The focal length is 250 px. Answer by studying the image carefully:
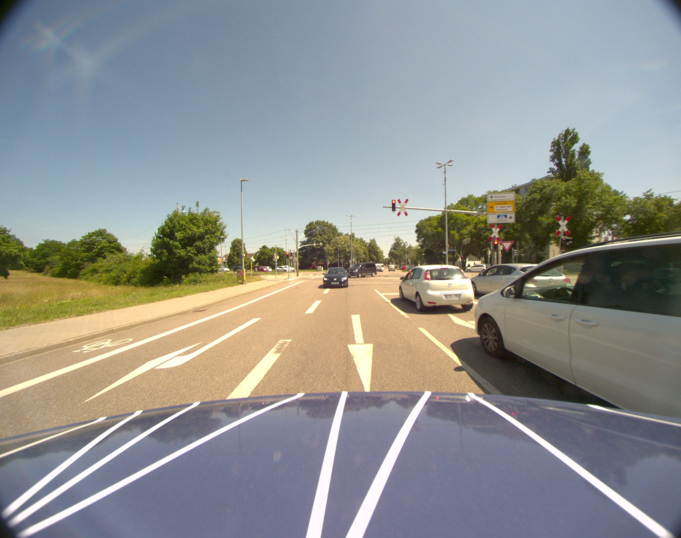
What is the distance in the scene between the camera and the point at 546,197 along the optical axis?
39.9m

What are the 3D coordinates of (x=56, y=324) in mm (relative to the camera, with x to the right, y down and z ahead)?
(-8496, 1656, 7512)

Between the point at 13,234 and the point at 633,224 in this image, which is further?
the point at 633,224

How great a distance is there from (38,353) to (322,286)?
15.7 meters

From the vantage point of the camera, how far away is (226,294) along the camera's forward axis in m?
15.1

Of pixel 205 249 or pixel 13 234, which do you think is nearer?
pixel 13 234

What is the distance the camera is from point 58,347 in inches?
217

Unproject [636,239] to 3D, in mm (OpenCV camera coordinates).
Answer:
(47481, -4762, 38665)

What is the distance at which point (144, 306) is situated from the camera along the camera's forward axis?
10.7m

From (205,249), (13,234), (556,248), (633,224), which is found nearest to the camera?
(13,234)

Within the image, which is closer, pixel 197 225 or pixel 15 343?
pixel 15 343

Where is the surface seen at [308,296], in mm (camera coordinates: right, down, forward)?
(-1826, 1553, 14030)

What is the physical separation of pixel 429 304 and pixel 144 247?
61.4 m

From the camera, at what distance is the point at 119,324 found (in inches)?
302

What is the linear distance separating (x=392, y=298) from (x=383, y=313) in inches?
149

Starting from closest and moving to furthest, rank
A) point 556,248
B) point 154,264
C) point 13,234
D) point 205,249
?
1. point 13,234
2. point 205,249
3. point 154,264
4. point 556,248

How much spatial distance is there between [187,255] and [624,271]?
35795 mm

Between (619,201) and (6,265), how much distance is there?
232 ft

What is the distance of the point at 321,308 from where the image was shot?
9.77 m

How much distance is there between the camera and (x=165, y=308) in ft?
34.5

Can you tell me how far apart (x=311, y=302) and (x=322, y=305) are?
2.93 ft

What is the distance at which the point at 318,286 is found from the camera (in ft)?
64.8

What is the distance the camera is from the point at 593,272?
233cm
